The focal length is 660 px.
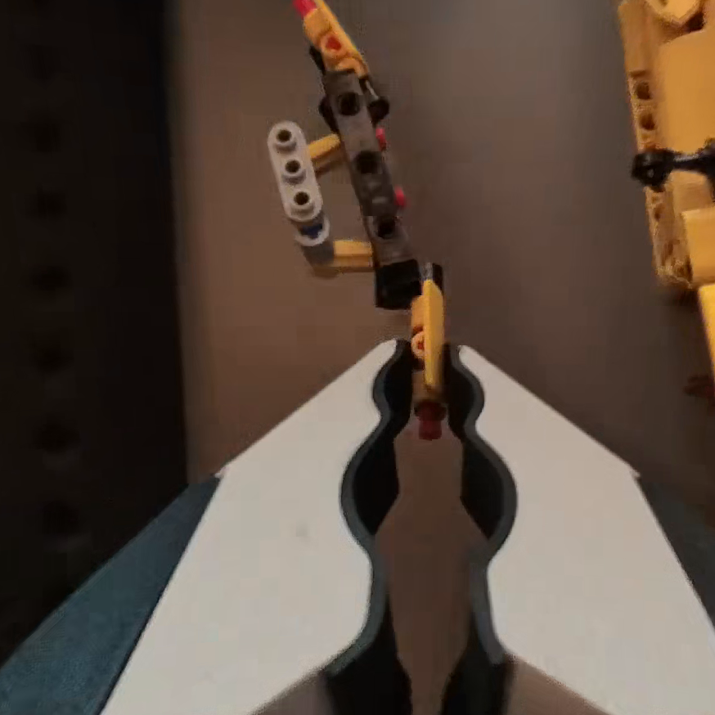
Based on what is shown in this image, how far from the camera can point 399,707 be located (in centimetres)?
16.2

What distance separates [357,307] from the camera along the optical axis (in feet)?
0.611

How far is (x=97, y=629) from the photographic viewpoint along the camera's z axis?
0.246ft

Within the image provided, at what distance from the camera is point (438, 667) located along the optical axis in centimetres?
16.1

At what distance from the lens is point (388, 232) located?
153 mm

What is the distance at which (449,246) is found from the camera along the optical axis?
180mm

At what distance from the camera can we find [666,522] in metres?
0.081

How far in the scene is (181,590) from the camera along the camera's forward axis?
0.259ft

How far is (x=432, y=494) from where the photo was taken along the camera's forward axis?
0.170m
